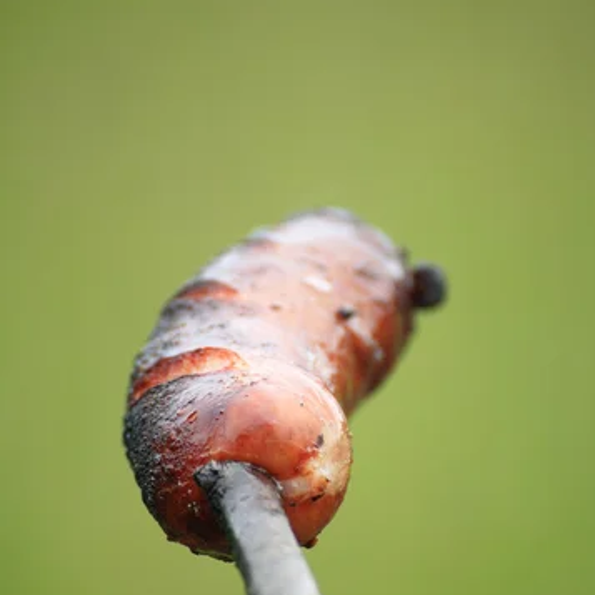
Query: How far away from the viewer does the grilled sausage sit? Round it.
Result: The grilled sausage appears at a camera distance of 13 inches.
